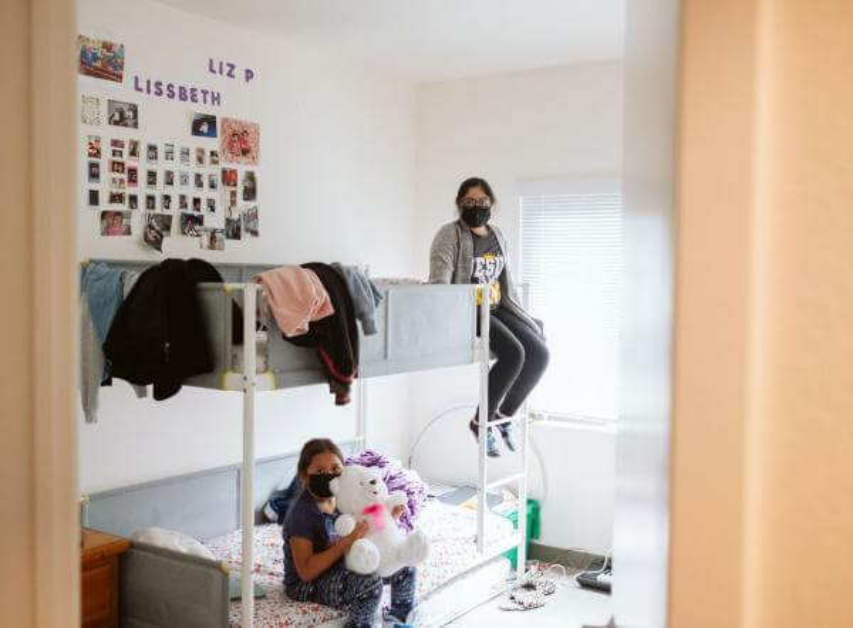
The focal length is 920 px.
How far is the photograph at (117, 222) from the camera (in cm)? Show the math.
Edge pixels: (100, 224), (131, 224)
True span ≈ 12.3 cm
Span in pixels = 131 - 100 = 31 px
Depth = focal length × true span / span in pixels = 920 × 12.3 / 31 = 365.0 cm
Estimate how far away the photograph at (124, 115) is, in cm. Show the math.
Edge pixels: (107, 113), (138, 113)
True span ≈ 12.2 cm
Span in pixels = 138 - 107 = 31 px
Depth = focal length × true span / span in pixels = 920 × 12.2 / 31 = 362.1 cm
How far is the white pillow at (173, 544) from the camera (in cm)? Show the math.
Edge pixels: (133, 535), (212, 553)
True span ≈ 29.4 cm
Span in pixels = √((212 - 133)² + (553 - 535)²) = 81 px
Depth = focal length × true span / span in pixels = 920 × 29.4 / 81 = 333.9 cm
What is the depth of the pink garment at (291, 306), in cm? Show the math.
Edge pixels: (274, 267), (306, 332)
True span ≈ 23.2 cm
Span in pixels = √((306 - 274)² + (332 - 267)²) = 72 px
Depth = focal length × true span / span in pixels = 920 × 23.2 / 72 = 296.4 cm
